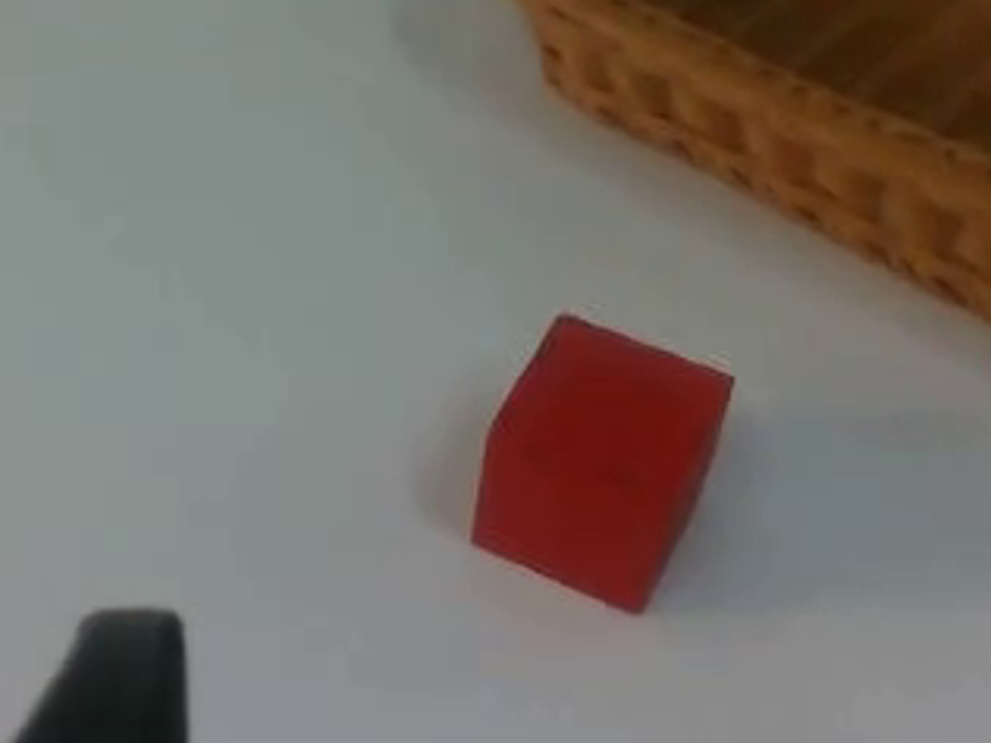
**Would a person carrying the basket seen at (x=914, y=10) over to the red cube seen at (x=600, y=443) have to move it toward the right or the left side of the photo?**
left

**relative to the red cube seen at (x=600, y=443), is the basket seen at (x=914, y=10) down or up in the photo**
up

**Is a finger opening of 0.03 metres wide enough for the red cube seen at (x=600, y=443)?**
no

